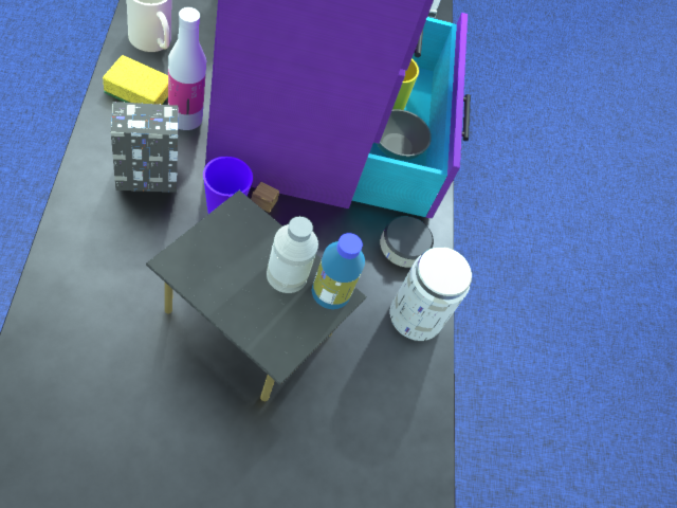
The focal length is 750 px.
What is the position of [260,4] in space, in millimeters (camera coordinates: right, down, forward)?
(-98, -315, 947)

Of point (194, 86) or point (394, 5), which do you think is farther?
point (194, 86)

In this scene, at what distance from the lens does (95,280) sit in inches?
44.22

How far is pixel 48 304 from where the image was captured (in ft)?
3.57

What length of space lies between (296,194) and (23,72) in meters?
1.26

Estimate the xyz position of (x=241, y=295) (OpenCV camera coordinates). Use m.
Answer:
(-0.131, 0.056, 1.011)

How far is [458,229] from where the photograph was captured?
2.14m

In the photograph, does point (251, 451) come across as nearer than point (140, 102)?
Yes

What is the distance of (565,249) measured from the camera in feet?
7.16

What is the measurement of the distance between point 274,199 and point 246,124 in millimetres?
148

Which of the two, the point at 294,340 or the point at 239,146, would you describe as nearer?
the point at 294,340

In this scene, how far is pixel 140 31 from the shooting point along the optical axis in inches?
52.78

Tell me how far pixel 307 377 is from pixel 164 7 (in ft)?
2.28

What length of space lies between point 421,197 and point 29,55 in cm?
145.3

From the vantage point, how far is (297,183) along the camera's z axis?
124.5 cm

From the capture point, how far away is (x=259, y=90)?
107.4 cm

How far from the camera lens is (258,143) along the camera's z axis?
1172 mm
